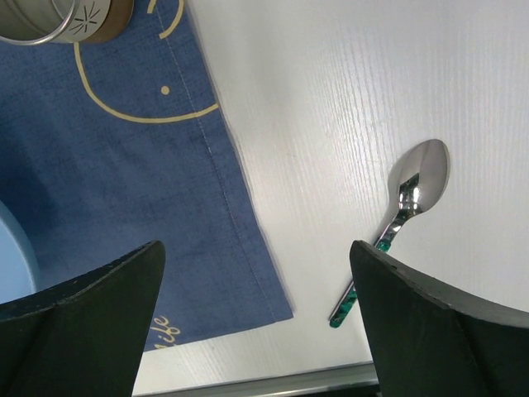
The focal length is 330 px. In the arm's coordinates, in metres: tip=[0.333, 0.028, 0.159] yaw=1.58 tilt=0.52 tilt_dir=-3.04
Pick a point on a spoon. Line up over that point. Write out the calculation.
Spoon: at (425, 173)
Where the gripper would land: (267, 166)
Offset right in the picture ≈ 0.134 m
Offset up in the picture ≈ -0.002 m
Picture right, in the arm's axes = (cos(yaw), sin(yaw)) = (cos(1.58), sin(1.58)) = (-0.009, 1.000)
Picture up, in the arm's axes = (-sin(yaw), cos(yaw)) = (-1.000, -0.009)
Move = offset right · picture right + offset up · picture up = 0.134 · (-0.009, 1.000) + (-0.002) · (-1.000, -0.009) = (0.001, 0.134) m
Goal = tip + move = (0.333, 0.028) + (0.001, 0.134) = (0.334, 0.162) m
Length of the move = √(0.001² + 0.134²) = 0.134 m
Lined up to begin with (within 0.02 m)? 0.134 ≥ 0.02, so no
